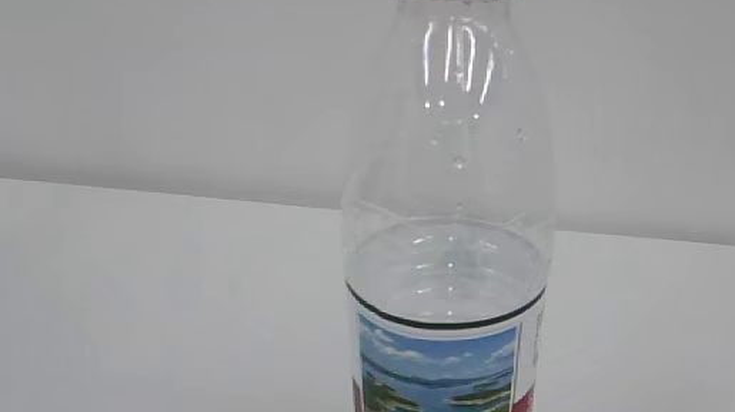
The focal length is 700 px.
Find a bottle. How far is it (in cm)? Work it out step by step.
Location: (448, 200)
Edge pixels: (348, 287), (544, 287)
Apparent size = 544 - 348 = 196 px
True size ≈ 5.8 cm
Depth = focal length · true size / apparent size = 700 · 5.8 / 196 = 20.7 cm
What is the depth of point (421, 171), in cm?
18.7
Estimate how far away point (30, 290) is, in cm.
42.1
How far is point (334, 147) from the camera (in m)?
0.52
